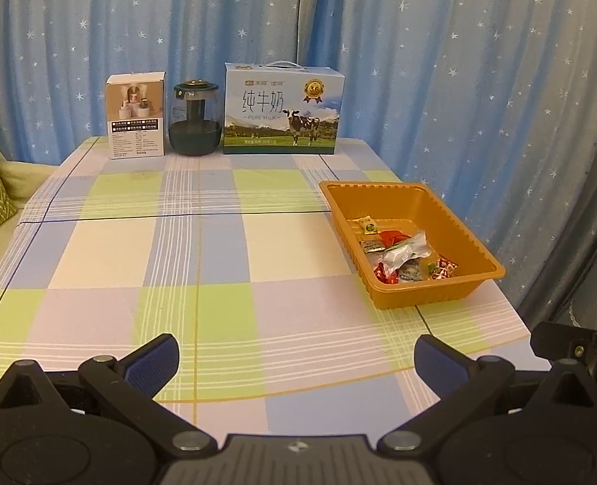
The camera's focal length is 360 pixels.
how far is the orange tray near (480, 253) from the checked counter near (191, 253) in real life
In inches, please. A rough figure will do. Don't use digits.
seventeen inches
Could you tell me how far apart pixel (430, 322) and pixel (262, 57) really are in inches? A rough figure will do. Don't use digits.
thirty-one inches
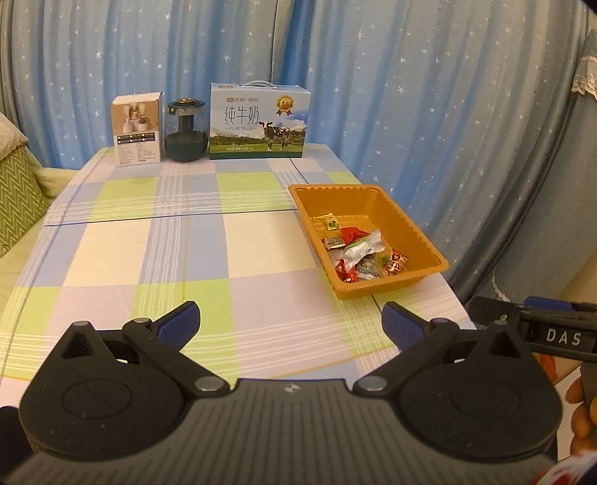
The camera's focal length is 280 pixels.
how far is the milk carton near (259, 121) from pixel (178, 73) in real life
In inches, please. A rough figure will do. Don't use digits.
seventeen inches
Could you tell me how far apart pixel (118, 102) and pixel (397, 295) really are in inches? A rough figure will do. Don't use digits.
thirty-one inches
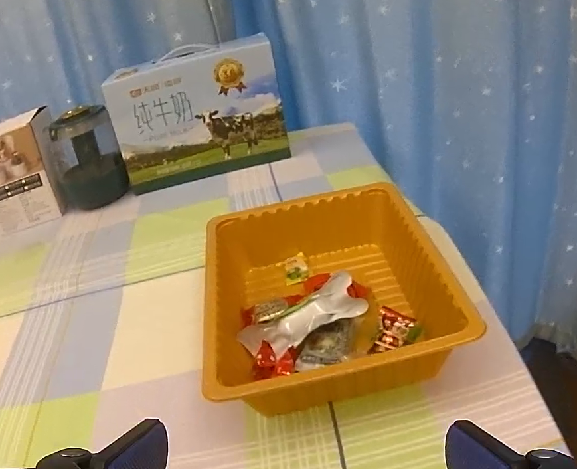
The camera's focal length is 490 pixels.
how far is the silver pouch near (311, 319) from the orange plastic tray near (447, 279) in real life
In inches, please. A rough figure will do. Don't use digits.
five inches
Could you tell me how far apart pixel (171, 173) and pixel (117, 294) really are in inches? A rough figure will do. Don't use digits.
eleven inches
